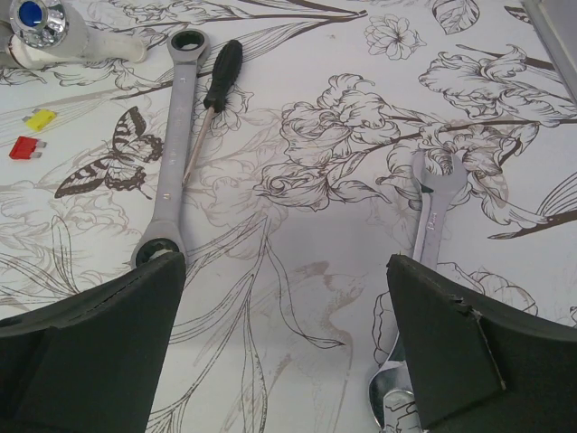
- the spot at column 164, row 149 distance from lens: 10.0 in
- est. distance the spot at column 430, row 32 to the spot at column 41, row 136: 13.5 in
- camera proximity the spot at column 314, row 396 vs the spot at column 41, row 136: the spot at column 314, row 396
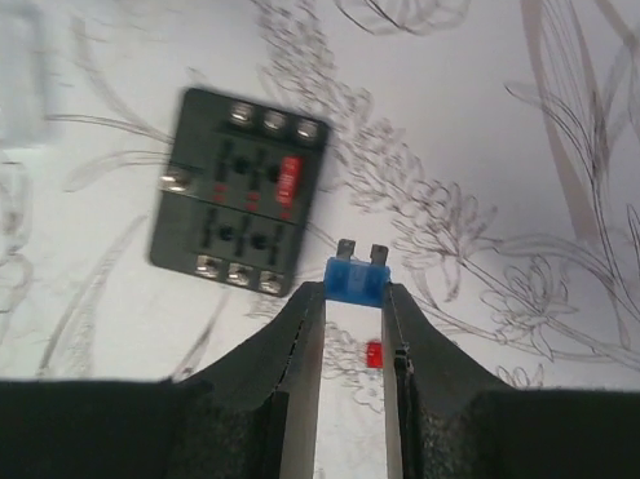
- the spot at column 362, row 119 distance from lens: 9.2 in
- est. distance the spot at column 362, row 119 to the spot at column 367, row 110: 0.2 in
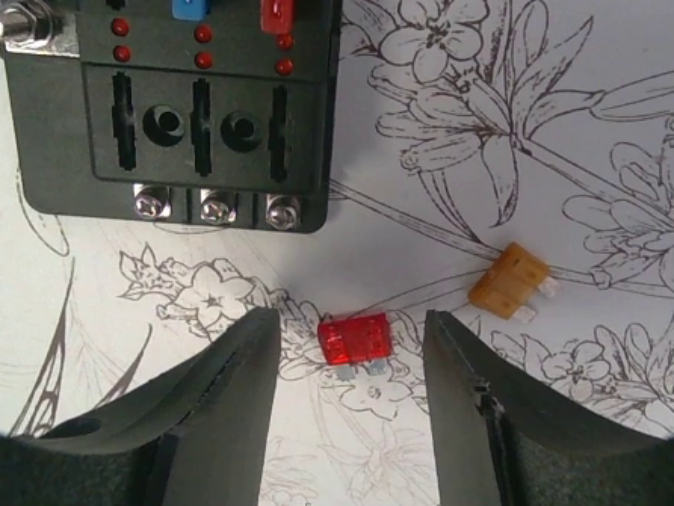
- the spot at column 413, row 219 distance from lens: 5.7 in
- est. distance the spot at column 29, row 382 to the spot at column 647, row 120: 6.9 in
